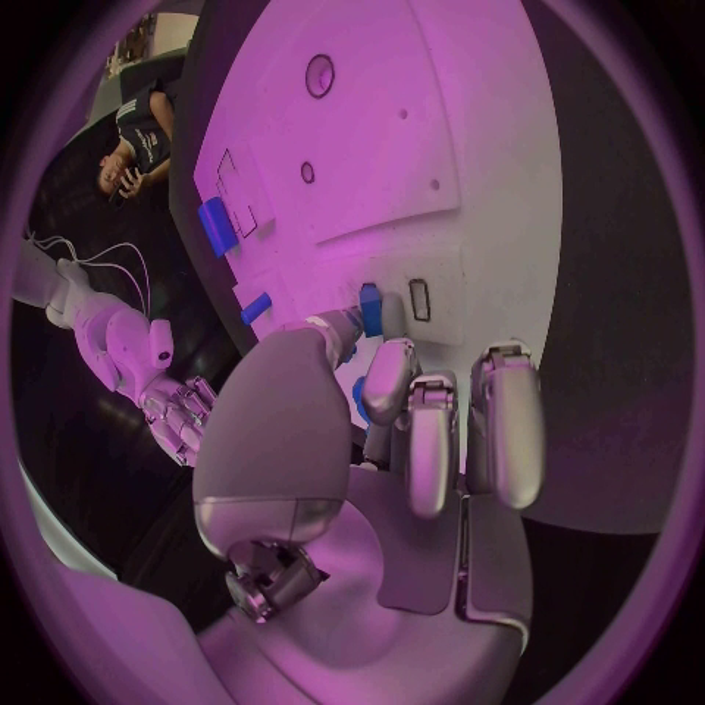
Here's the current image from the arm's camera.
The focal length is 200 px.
**Question:** How much deeper does point (221, 375) sit in the image than point (520, 225)? I need it in cm. Format: JSON
**Answer:** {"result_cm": 105.7}

**Question:** I'd like the distance from the camera to point (369, 284). I need it in cm. Format: JSON
**Answer:** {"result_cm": 13.5}

**Question:** Please verify whether the lens is less than 7cm from point (441, 306). Format: JSON
**Answer:** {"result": false}

**Question:** How far back from the lens is point (409, 222)? I need it in cm. Format: JSON
**Answer:** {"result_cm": 10.3}

**Question:** how far away is point (501, 247) from the camera in this shot
I need it in cm. Format: JSON
**Answer:** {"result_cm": 8.0}

**Question:** Tell me how far into the scene point (457, 246) sits, measured from the camera. I need it in cm. Format: JSON
**Answer:** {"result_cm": 9.3}

**Question:** What's the 3D distance point (409, 222) to point (369, 284)? I need it in cm. Format: JSON
**Answer:** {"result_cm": 4.4}

